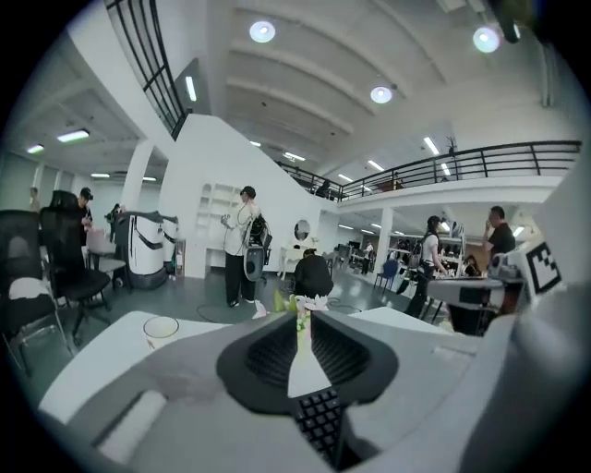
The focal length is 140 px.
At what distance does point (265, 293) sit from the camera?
227.7 centimetres

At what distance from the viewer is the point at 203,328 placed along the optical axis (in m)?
0.351

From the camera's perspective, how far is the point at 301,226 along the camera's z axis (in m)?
3.508

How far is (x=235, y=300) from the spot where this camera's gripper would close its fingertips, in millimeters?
1957

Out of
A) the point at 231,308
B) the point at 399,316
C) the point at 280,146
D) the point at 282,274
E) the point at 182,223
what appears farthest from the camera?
the point at 280,146

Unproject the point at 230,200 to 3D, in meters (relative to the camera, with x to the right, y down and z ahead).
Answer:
(-1.424, -0.831, 2.652)

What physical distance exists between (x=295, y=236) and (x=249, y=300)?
6.422 ft

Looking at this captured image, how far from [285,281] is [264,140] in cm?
641.4

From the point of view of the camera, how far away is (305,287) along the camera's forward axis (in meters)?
1.966

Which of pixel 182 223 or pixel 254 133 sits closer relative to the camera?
pixel 182 223

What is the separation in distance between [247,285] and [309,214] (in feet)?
7.866

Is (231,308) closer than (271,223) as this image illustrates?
Yes

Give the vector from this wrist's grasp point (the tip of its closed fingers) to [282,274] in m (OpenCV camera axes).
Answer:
(-0.421, 0.783, 3.167)

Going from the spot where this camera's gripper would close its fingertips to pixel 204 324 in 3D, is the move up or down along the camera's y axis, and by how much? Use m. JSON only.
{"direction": "down", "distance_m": 0.229}

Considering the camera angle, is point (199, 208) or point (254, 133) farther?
point (254, 133)

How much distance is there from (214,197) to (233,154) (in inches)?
41.31

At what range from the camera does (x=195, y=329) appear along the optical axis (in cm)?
33.1

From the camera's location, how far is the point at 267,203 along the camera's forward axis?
306.7 cm

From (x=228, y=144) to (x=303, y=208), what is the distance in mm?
2329

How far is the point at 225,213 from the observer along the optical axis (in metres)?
2.653

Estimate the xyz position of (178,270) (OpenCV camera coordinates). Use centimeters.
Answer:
(-213.8, 53.4, 199.2)

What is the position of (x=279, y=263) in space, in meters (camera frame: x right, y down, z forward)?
(-0.480, 0.570, 3.300)

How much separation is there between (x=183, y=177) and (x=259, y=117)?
4279mm

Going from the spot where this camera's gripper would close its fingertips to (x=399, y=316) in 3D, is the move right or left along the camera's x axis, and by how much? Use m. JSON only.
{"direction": "right", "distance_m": 0.527}

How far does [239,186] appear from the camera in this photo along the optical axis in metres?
2.758

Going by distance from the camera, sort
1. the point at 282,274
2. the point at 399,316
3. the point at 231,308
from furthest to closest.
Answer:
1. the point at 282,274
2. the point at 231,308
3. the point at 399,316

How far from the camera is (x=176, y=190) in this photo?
2.193 metres
